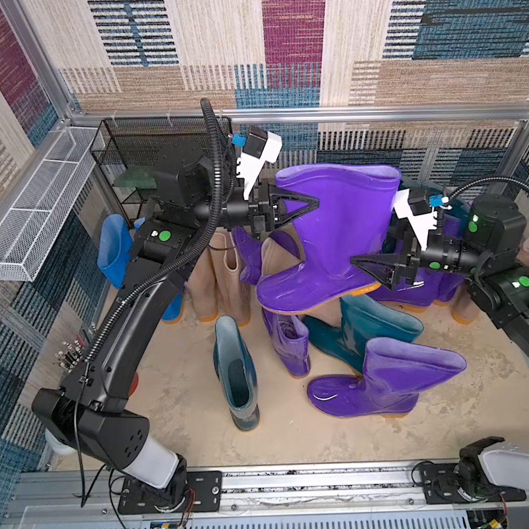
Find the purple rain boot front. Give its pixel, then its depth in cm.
(407, 364), 64.2 cm
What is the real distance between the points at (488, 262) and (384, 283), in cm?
14.4
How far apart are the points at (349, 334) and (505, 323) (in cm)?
36.6
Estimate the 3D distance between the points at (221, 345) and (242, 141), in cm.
38.8
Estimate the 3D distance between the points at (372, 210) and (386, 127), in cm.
60.0
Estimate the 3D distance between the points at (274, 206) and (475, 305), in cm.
31.5
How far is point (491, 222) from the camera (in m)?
0.485
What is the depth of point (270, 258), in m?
0.877
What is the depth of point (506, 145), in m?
1.066
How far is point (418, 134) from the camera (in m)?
1.046
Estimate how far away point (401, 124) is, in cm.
101.8
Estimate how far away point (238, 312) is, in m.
0.930
